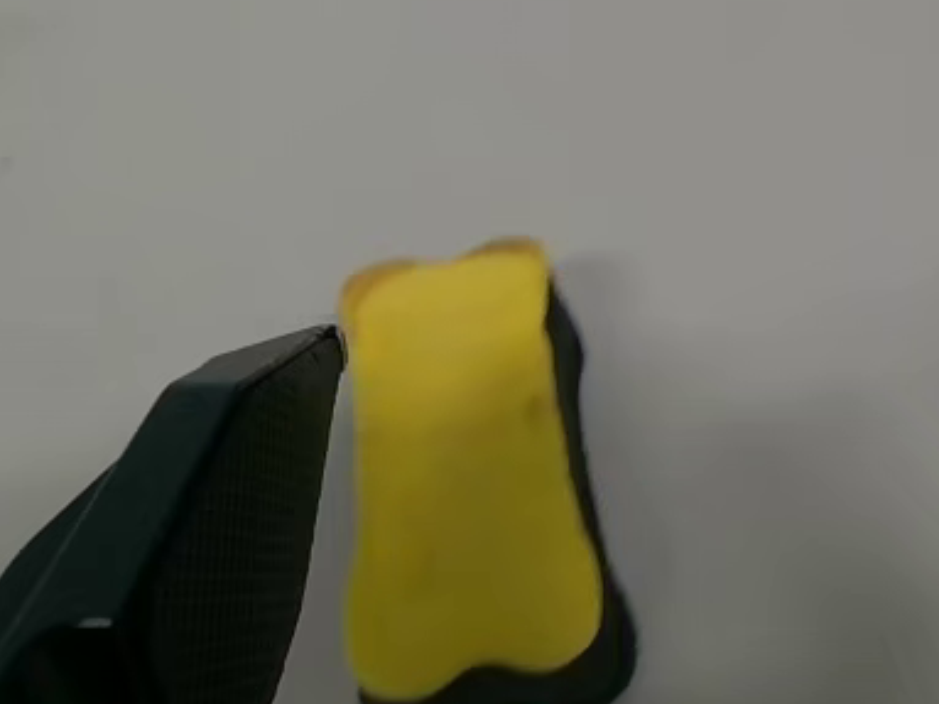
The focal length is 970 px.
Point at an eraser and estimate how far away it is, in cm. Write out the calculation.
Position in the image: (471, 484)
Edges: (356, 514), (587, 470)
Apparent size = √((587 − 356)² + (514 − 470)²) = 235 px
Actual size ≈ 3.3 cm
Depth = focal length × actual size / apparent size = 970 × 3.3 / 235 = 13.6 cm
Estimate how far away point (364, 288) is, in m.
0.156
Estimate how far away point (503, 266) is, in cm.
15.4
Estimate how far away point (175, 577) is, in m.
0.064
